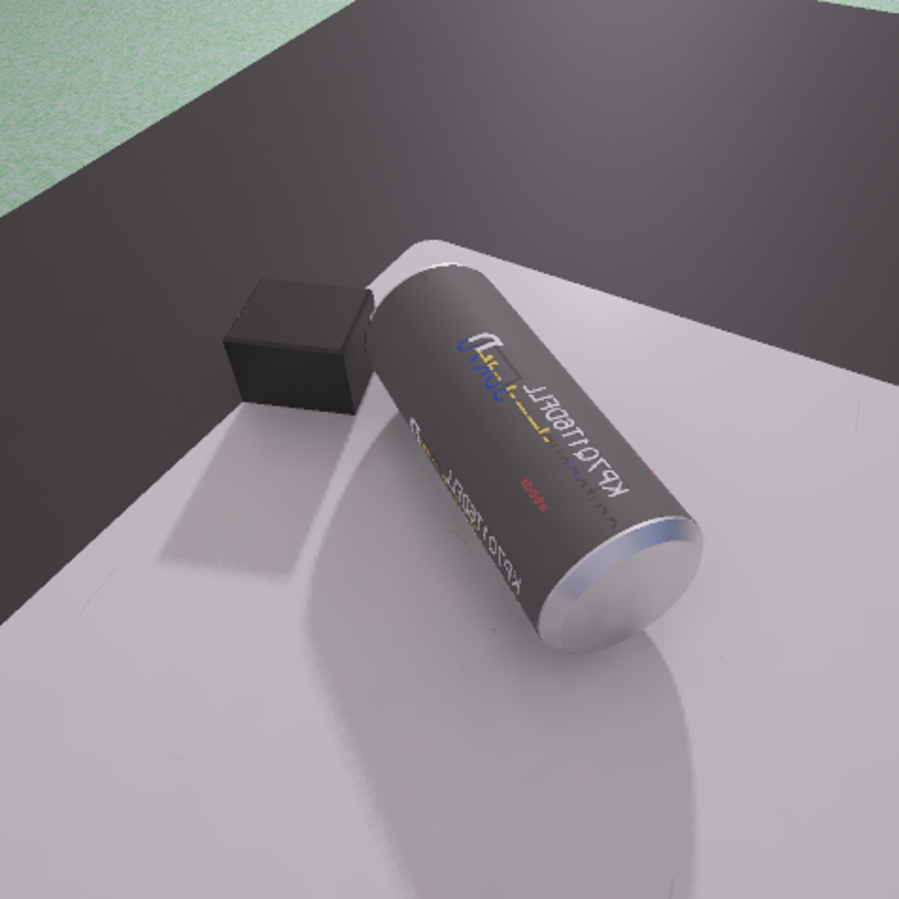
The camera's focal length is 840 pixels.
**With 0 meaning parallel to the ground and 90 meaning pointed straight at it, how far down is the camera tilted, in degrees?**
Approximately 48 deg

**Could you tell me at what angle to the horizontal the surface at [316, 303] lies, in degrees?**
Approximately 0 deg

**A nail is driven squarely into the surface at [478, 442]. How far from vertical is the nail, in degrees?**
Approximately 44 deg

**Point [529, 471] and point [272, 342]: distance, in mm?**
Approximately 117 millimetres

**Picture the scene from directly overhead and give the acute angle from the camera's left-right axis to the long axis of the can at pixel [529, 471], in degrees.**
Approximately 65 deg

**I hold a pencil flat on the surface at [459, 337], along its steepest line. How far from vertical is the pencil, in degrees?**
Approximately 77 deg

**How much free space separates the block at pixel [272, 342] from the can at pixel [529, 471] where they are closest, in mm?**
Approximately 5 millimetres

